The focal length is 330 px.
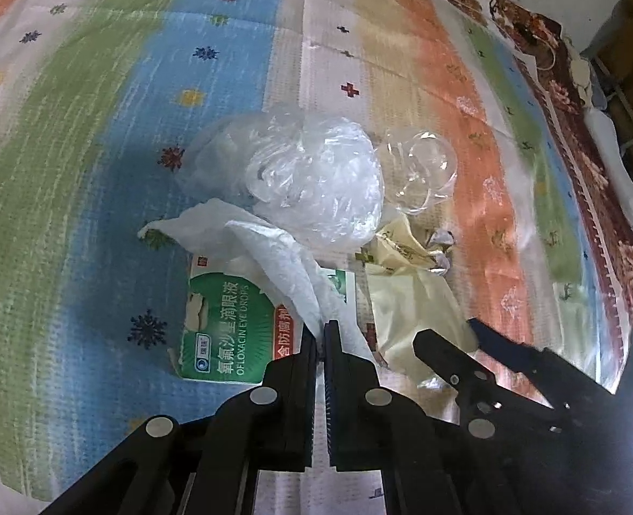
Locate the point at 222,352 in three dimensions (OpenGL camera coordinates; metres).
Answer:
(-0.047, -0.047, -0.157)

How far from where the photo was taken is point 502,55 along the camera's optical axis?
1.918ft

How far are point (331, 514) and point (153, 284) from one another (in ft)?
0.60

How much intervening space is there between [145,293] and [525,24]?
115.2cm

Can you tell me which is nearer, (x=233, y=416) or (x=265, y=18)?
(x=233, y=416)

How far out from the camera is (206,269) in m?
0.17

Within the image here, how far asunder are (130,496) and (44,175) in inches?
8.26

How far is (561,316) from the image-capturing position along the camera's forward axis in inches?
13.49

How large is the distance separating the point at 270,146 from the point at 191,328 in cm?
10.3

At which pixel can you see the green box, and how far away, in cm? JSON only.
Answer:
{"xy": [228, 328], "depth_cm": 16.2}

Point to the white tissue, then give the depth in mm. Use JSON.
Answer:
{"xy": [261, 248], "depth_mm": 144}

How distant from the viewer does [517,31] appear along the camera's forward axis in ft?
2.17

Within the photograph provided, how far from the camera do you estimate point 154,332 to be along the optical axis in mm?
167

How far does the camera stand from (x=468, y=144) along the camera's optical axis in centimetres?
35.7

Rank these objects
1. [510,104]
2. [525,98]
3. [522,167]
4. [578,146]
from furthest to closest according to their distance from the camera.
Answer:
[578,146]
[525,98]
[510,104]
[522,167]

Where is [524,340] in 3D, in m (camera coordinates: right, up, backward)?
(0.228, -0.091, -0.302)

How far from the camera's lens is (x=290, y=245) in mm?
149

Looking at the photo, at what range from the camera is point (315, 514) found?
0.17 metres

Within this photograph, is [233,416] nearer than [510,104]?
Yes
